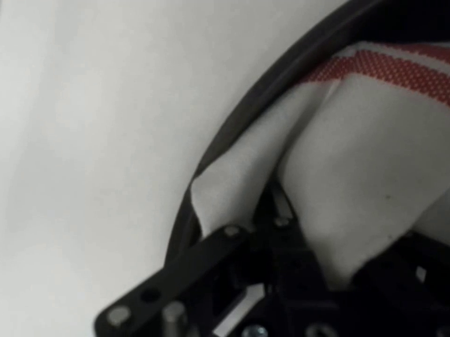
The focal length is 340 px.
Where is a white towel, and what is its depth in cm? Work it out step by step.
Position in the image: (374, 134)
Opposite edges: (312, 72), (430, 204)
Size in pixels = sqrt((430 - 312)^2 + (204 - 72)^2) = 177 px
Actual size: about 6.8 cm
Depth = focal length * actual size / size in pixels = 340 * 6.8 / 177 = 13.1 cm
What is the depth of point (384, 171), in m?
0.12
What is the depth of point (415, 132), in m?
0.12
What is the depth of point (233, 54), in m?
0.18
